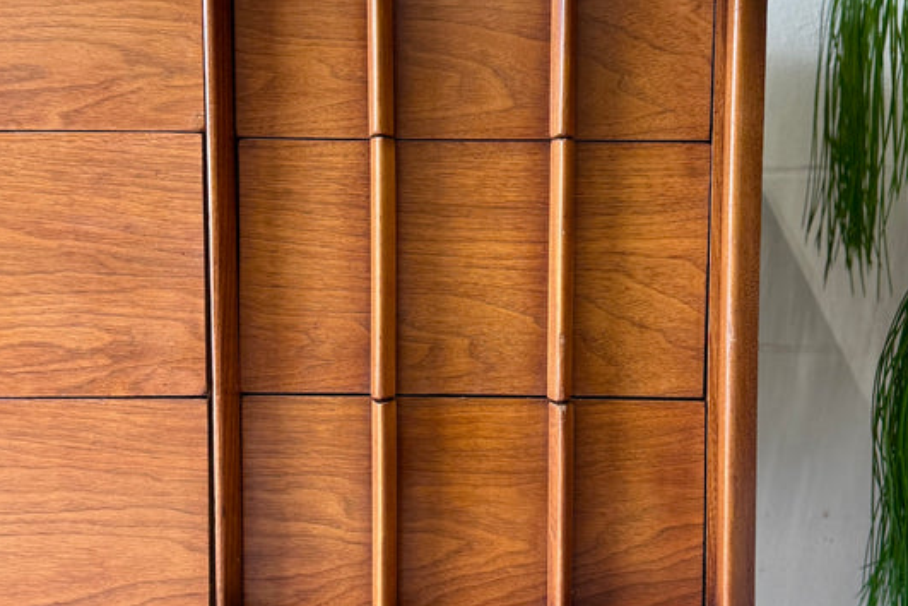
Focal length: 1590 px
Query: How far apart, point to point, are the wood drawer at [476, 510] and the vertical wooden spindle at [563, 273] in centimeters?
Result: Roughly 22 cm
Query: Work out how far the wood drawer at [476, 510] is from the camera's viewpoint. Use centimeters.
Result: Roughly 135 cm
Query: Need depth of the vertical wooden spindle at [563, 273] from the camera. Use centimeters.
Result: Roughly 131 cm
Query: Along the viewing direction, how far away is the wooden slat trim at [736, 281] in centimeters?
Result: Roughly 131 cm
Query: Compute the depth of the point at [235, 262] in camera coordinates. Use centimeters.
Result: Roughly 134 cm
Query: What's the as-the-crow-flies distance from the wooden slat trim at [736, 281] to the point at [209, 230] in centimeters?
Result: Roughly 44 cm
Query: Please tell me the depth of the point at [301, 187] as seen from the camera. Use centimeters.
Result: Roughly 134 cm
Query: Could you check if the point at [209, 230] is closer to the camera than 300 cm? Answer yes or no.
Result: Yes
